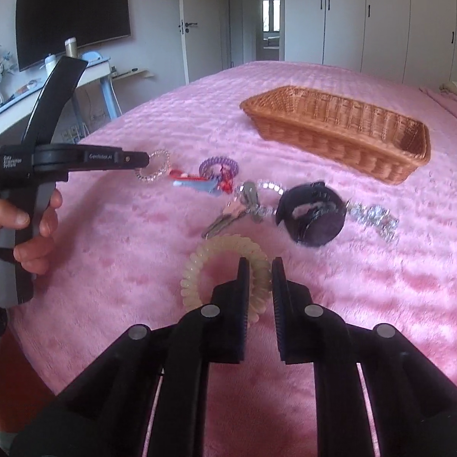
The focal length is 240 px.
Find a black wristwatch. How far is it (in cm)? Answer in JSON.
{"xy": [313, 213], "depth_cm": 19.1}
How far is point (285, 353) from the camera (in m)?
0.063
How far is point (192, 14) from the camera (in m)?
1.688
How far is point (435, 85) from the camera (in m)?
1.484
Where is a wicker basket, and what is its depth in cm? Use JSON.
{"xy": [360, 126], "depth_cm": 39.0}
